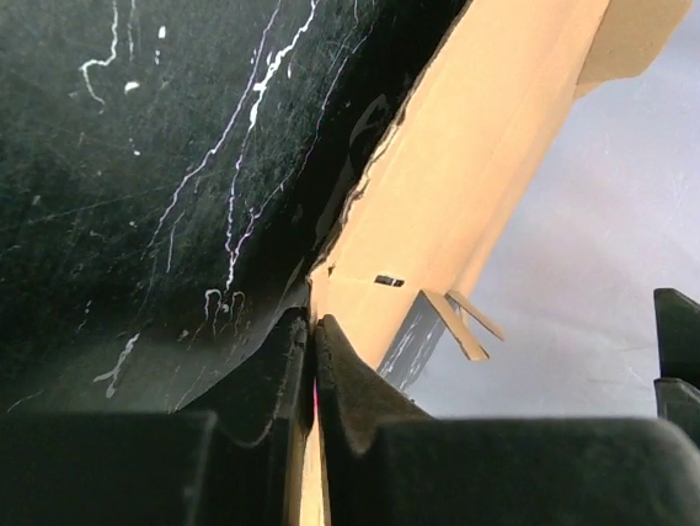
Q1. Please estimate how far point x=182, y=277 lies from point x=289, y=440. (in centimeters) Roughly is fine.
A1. 5 cm

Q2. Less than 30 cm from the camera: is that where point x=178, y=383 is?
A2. yes

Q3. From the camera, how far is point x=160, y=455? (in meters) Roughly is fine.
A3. 0.03 m

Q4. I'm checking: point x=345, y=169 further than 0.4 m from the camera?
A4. no

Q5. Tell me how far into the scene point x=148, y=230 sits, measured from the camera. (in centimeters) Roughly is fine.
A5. 10 cm

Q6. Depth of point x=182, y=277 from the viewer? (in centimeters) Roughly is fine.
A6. 11 cm

